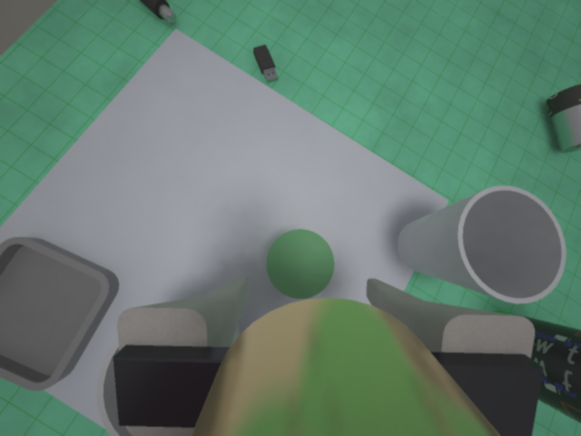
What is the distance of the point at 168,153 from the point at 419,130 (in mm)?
256

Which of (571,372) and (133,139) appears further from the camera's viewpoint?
(133,139)

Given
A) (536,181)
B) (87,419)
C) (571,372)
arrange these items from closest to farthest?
(571,372), (87,419), (536,181)

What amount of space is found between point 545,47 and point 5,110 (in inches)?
22.79

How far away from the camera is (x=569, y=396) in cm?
14.8

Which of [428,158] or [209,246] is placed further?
[428,158]

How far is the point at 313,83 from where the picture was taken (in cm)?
24.2

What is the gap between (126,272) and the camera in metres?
0.198

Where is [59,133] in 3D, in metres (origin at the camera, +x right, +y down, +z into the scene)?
(-0.211, -0.077, 0.211)

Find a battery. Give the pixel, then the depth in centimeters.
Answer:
(566,118), 24.1 centimeters

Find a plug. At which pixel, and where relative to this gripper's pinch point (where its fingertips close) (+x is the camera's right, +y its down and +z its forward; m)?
[265,63], offset (-0.035, -0.195, 0.096)

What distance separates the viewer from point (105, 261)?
19.8cm

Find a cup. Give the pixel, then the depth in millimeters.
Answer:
(493, 244), 183 millimeters

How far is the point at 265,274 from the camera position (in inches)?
8.21

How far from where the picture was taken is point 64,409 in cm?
18.0

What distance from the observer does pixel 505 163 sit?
0.249 m

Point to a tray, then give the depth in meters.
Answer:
(47, 310), 0.186 meters

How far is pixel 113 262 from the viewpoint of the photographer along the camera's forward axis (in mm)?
198

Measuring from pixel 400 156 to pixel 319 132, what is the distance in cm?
8.8

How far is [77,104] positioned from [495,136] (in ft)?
1.396

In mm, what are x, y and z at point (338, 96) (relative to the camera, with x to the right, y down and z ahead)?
(50, -127, 243)

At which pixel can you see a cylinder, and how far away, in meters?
[300,263], 0.179 meters
